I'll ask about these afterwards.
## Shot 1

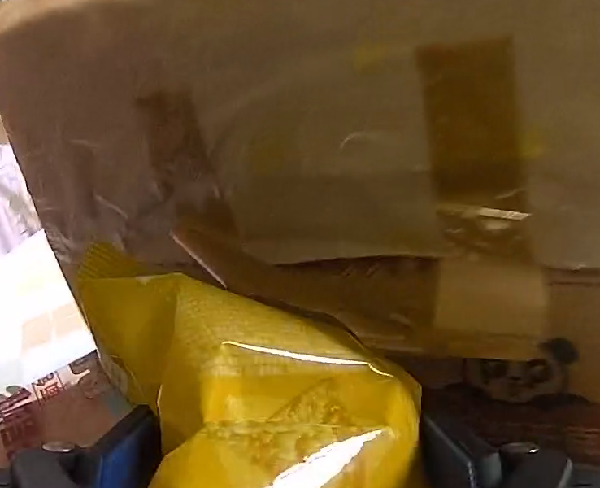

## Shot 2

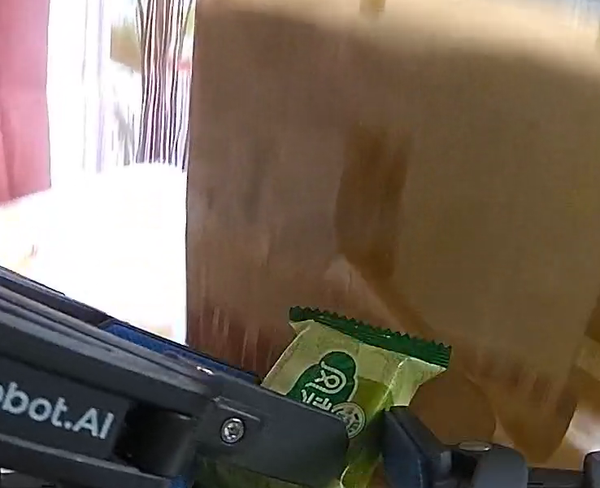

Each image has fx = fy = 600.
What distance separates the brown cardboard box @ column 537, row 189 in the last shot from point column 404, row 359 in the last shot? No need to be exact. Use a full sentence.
Point column 404, row 359 in the last shot lies at a distance from the brown cardboard box @ column 537, row 189 in the last shot of about 3 inches.
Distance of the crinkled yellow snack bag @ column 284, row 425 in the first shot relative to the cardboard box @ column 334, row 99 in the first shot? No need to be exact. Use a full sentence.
A string stretched from the cardboard box @ column 334, row 99 in the first shot to the crinkled yellow snack bag @ column 284, row 425 in the first shot would measure 4 inches.
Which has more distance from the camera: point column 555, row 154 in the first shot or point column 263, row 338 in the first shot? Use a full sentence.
Given point column 263, row 338 in the first shot and point column 555, row 154 in the first shot, the farther one from the lens is point column 555, row 154 in the first shot.
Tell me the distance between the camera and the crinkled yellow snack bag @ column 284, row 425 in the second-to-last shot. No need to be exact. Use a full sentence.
From the lens, the crinkled yellow snack bag @ column 284, row 425 in the second-to-last shot is about 4 inches away.
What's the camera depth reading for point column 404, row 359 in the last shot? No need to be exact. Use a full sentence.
The distance from the camera to point column 404, row 359 in the last shot is 6 inches.
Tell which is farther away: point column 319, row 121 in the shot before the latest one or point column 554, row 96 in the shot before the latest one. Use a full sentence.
Between point column 554, row 96 in the shot before the latest one and point column 319, row 121 in the shot before the latest one, the one that lies farther from the camera is point column 319, row 121 in the shot before the latest one.
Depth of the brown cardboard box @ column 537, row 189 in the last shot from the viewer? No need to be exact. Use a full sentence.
The distance between the lens and the brown cardboard box @ column 537, row 189 in the last shot is 8 inches.
